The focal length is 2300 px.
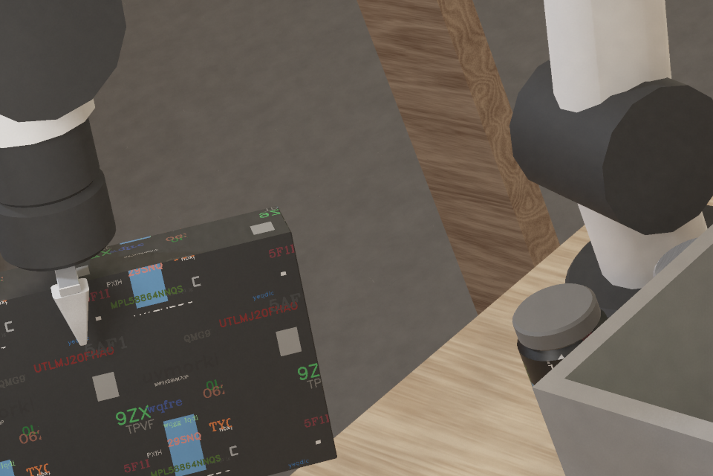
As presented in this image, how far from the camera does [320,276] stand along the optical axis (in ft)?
12.716

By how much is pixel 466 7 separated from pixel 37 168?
1.491 metres

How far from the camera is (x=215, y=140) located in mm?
4464

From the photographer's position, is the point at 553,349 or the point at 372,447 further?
the point at 372,447

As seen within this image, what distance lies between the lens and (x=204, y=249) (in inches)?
57.50

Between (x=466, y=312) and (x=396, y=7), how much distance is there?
0.871 m

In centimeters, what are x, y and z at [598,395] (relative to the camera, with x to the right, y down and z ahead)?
(13.1, 8.5, 124.4)

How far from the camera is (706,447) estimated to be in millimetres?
1181

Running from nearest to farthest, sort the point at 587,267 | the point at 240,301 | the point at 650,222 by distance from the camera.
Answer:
the point at 240,301 < the point at 650,222 < the point at 587,267

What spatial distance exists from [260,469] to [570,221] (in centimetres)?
228.0

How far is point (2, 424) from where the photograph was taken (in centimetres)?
146.5

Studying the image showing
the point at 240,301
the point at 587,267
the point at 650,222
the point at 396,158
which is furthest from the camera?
the point at 396,158

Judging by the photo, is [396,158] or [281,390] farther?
[396,158]

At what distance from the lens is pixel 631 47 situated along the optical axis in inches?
62.20

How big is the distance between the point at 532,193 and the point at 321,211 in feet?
3.791

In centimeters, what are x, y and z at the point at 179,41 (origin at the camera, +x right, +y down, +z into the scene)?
(-38.0, -42.1, 493.8)

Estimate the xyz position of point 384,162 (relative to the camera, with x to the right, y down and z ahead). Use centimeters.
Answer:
(5.0, -13.6, 414.3)

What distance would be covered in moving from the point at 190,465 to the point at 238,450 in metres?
0.032

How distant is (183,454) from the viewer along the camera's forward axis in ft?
4.908

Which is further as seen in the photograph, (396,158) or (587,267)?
(396,158)

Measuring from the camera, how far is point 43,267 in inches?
55.67

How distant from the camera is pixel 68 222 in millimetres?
1403

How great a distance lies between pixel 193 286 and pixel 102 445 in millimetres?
121
